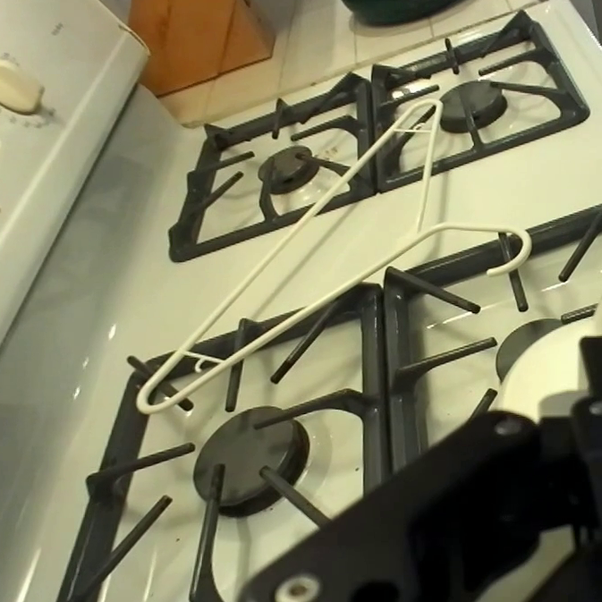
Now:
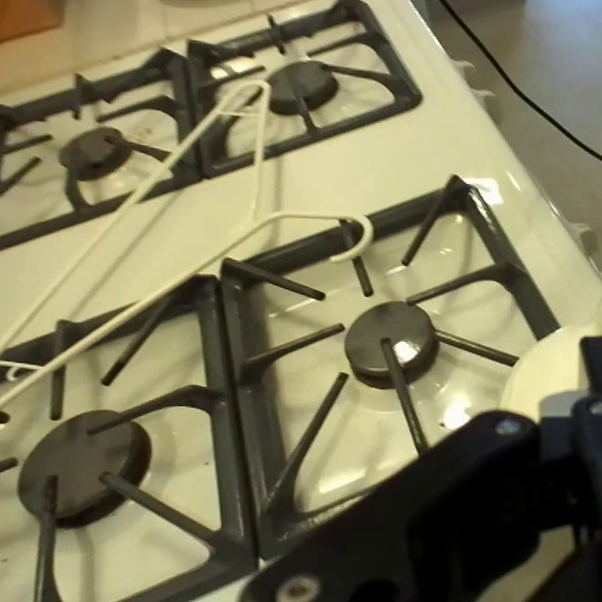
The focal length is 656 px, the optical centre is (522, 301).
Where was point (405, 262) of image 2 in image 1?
[562, 278]
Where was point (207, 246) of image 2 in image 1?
[373, 256]
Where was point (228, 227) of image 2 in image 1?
[395, 238]
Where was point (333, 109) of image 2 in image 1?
[500, 126]
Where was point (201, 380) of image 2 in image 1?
[358, 385]
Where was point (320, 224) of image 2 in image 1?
[480, 237]
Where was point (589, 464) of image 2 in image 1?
on the gripper
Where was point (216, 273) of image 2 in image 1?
[379, 281]
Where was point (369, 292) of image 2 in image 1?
[524, 308]
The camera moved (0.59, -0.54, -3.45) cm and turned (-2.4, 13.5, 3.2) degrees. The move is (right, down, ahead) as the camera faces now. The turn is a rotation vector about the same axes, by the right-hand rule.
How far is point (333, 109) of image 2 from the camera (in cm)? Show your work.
Same point in image 1: (500, 126)
Lens distortion: small
With the camera's turn undone = (500, 126) rotated by (2.4, -13.5, -3.2) degrees = (329, 95)
Parallax in y = 95 - 109 = -14 px
Pixels from centre = 95 - 301 = -206 px
Depth = (focal length × move down - pixels from centre × move ahead) / parallax = (656 × (-0.54) - (-206) × (-3.45)) / (-14) = (-354.24 - 710.7) / (-14) = -1064.94 / (-14) = 76.1 cm
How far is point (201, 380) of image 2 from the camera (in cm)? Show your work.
Same point in image 1: (358, 385)
Lens distortion: small
With the camera's turn undone = (358, 385) rotated by (2.4, -13.5, -3.2) degrees = (186, 378)
Parallax in x = 186 - 201 = -15 px
Pixels from centre = 186 - 522 = -336 px
Depth = (focal length × move right - pixels from centre × move ahead) / parallax = (656 × 0.59 - (-336) × (-3.45)) / (-15) = (387.04 - 1159.2) / (-15) = -772.16 / (-15) = 51.5 cm
